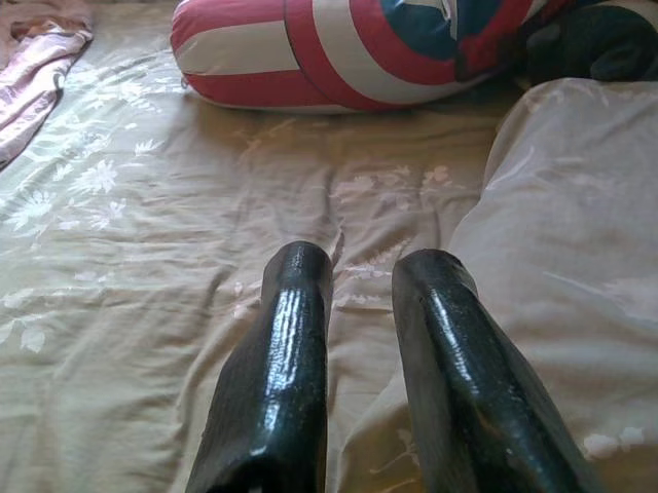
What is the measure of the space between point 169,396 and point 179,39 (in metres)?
0.603

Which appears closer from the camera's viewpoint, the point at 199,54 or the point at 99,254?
the point at 99,254

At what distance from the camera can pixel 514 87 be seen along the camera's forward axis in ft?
2.394

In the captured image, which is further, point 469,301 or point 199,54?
point 199,54

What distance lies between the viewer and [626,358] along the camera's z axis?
0.915ft

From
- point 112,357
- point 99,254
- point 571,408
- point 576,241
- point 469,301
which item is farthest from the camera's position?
point 99,254

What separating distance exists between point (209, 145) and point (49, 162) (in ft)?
0.875

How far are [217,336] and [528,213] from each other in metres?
0.345

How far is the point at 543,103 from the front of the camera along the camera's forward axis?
576mm

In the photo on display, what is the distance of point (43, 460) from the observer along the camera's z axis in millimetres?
364

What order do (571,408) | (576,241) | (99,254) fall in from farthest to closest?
(99,254) → (576,241) → (571,408)

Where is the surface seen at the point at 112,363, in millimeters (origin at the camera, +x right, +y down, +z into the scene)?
(-229, 119, 429)

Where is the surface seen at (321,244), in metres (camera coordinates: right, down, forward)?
(-0.016, -0.004, 0.537)

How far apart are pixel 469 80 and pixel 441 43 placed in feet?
0.288

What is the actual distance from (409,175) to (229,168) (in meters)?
0.284

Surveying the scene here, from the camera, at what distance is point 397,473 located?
0.329 metres

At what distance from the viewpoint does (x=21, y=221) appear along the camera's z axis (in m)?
0.595

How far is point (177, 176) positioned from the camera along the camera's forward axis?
659mm

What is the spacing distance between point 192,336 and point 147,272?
12.3cm

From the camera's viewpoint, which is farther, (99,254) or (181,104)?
(181,104)

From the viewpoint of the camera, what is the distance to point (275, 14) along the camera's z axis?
645 mm

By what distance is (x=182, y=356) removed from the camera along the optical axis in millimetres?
430

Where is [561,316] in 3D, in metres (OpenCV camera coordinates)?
(0.170, 0.051, 0.309)
